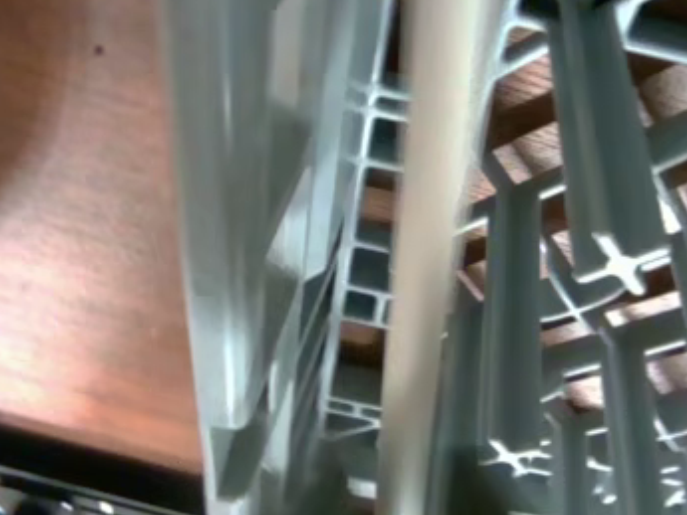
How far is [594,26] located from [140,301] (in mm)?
207

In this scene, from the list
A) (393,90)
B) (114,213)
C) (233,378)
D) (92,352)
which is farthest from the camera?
(92,352)

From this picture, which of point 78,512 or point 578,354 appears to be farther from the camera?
point 78,512

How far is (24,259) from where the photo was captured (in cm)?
26.9

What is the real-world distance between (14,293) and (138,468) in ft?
0.483

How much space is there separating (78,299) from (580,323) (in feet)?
0.663

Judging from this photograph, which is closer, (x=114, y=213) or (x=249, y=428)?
(x=249, y=428)

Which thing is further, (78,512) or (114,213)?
(78,512)

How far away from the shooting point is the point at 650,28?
0.451 ft

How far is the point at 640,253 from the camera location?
0.091m

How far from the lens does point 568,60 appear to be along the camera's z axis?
0.412 ft

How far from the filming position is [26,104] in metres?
0.211

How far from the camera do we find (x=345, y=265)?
20.5 cm

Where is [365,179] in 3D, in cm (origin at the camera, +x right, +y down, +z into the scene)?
(0.7, -2.3, 19.2)

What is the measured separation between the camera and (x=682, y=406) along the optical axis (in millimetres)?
224

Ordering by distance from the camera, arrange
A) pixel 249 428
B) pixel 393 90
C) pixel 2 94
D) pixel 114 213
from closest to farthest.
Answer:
1. pixel 249 428
2. pixel 393 90
3. pixel 2 94
4. pixel 114 213

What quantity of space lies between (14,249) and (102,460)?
17.1cm

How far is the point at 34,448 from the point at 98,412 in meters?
0.075

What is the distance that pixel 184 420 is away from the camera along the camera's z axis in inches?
13.23

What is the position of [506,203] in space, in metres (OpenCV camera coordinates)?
(0.044, -0.014, 0.168)

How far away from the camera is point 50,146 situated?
0.222 m

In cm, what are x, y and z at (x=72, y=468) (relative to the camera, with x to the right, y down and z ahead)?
(-15.7, 12.3, 39.3)

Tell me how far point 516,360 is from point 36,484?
0.347 m
